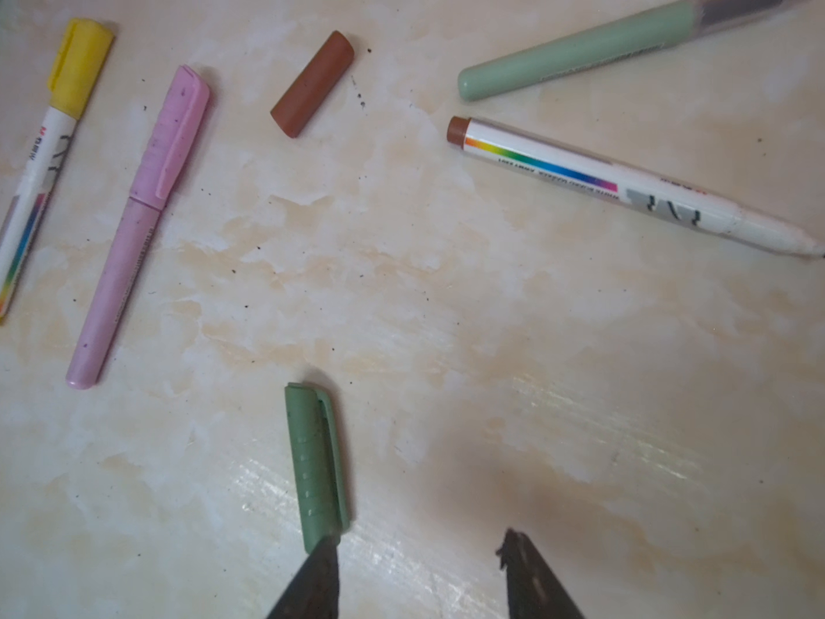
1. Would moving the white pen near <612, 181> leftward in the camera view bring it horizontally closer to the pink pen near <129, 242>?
yes
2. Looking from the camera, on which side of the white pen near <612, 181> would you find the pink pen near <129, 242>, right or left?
left
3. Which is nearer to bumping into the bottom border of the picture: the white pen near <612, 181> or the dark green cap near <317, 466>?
the dark green cap
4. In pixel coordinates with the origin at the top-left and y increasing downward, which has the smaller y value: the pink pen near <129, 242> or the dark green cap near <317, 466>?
the pink pen
